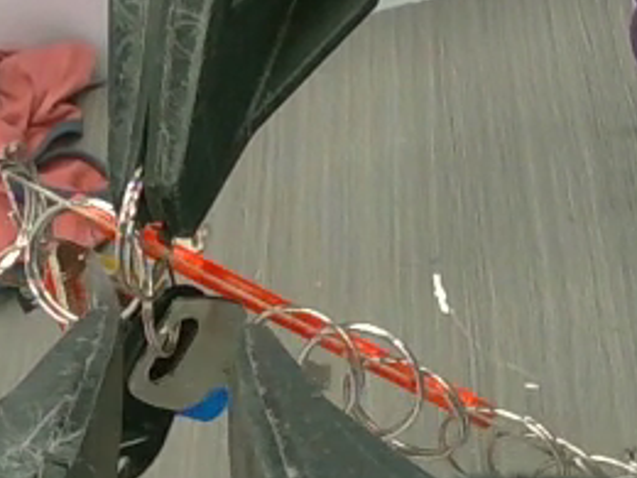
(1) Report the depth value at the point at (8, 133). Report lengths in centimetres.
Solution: Around 85.0 centimetres
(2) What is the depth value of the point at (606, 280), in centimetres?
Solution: Around 63.3 centimetres
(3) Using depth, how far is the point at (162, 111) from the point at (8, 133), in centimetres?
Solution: Around 75.2 centimetres
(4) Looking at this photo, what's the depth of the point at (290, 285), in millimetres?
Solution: Around 719 millimetres
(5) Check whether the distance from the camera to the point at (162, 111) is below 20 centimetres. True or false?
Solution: True
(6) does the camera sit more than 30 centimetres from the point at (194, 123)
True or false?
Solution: False
